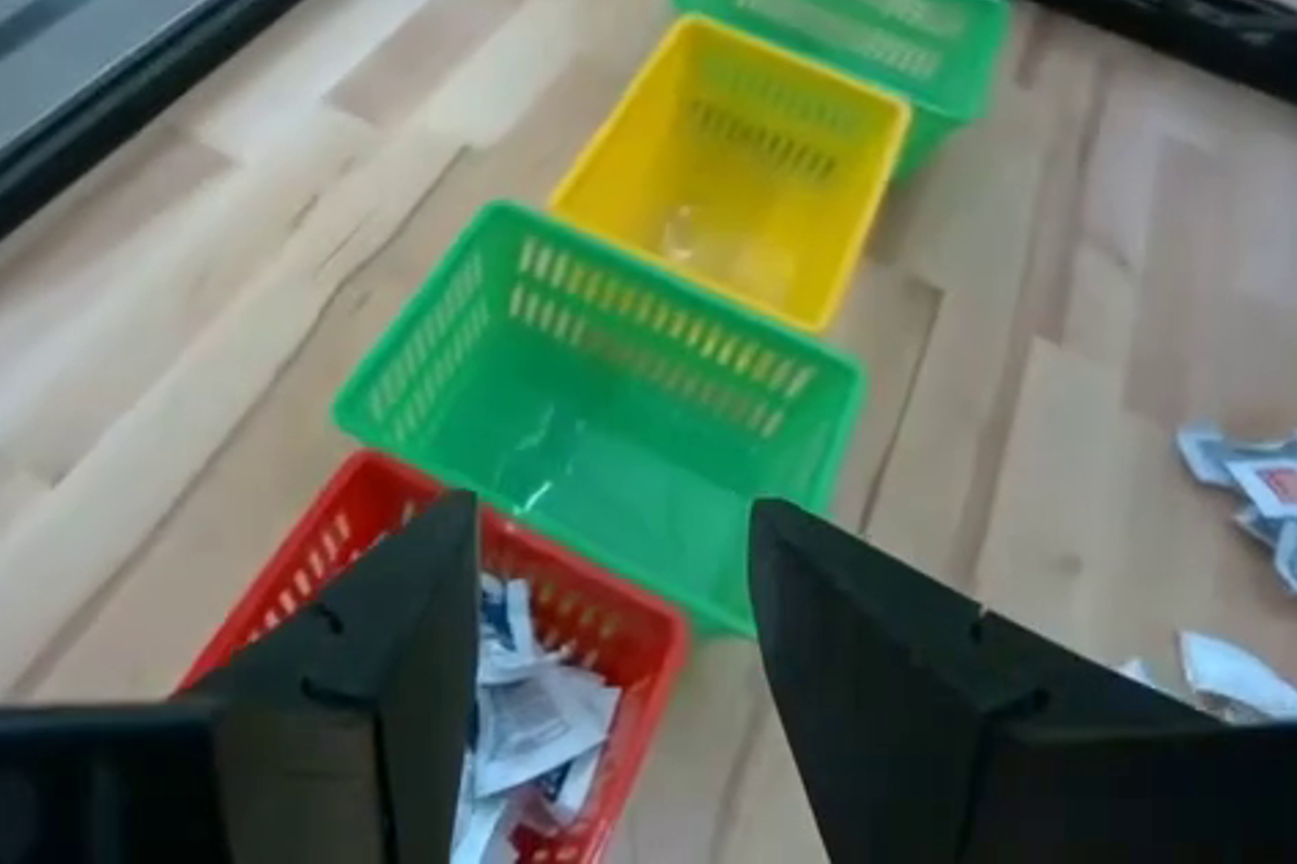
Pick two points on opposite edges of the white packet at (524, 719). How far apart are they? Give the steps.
Actual span ~ 2.3 cm
Opposite edges: (512, 687), (545, 772)
Span in pixels = sqrt((545 - 512)**2 + (772 - 687)**2) = 91 px
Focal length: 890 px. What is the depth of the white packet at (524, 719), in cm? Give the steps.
Distance from the camera = focal length * actual span / span in pixels = 890 * 2.3 / 91 = 22.5 cm
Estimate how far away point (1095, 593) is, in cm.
33.9
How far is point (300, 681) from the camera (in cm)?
6.2
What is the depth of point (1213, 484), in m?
0.372
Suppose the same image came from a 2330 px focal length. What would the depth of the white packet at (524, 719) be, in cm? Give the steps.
Distance from the camera = focal length * actual span / span in pixels = 2330 * 2.3 / 91 = 58.9 cm
